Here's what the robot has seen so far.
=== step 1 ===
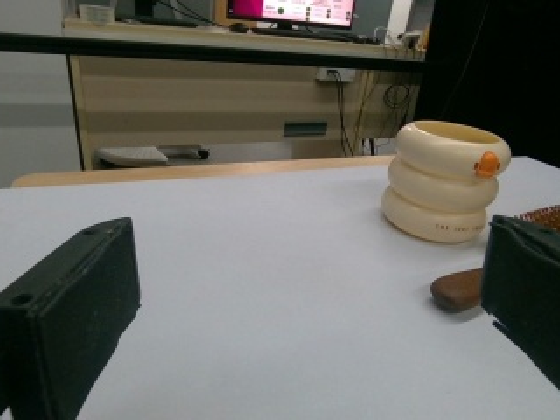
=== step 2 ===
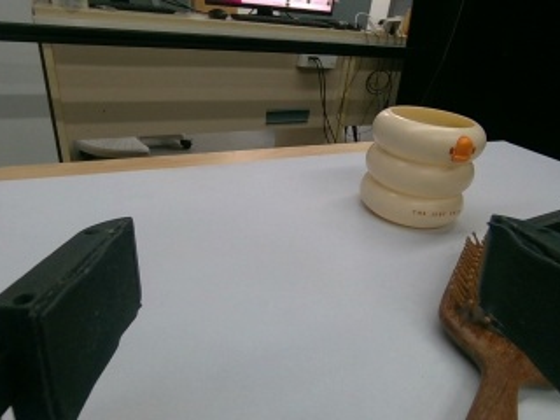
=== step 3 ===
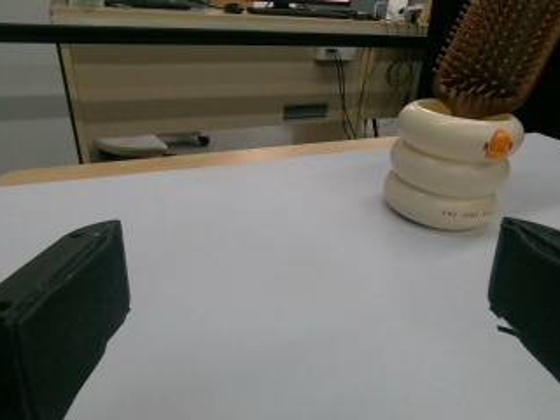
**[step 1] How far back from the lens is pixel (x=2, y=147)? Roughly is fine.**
~119 centimeters

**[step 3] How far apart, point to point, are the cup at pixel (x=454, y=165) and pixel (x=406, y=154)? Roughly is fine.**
~4 centimeters

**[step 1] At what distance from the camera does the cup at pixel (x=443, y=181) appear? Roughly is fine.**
~34 centimeters

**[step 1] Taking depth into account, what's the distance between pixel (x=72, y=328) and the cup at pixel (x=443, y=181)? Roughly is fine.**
~34 centimeters

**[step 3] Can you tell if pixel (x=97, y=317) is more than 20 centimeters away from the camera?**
No

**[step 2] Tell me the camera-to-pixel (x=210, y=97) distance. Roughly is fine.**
~147 centimeters

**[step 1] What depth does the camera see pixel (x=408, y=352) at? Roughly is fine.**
~24 centimeters

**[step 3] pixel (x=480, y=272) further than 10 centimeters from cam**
Yes

